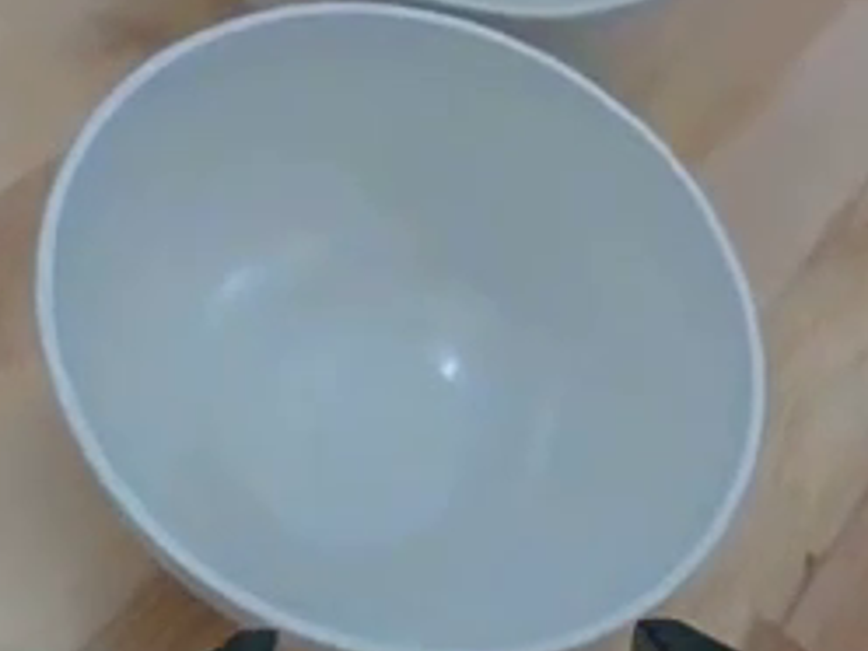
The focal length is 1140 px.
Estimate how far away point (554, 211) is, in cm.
26.5
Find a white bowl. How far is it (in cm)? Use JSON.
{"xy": [400, 344], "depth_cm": 29.2}
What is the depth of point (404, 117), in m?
0.261
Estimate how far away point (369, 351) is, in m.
0.291
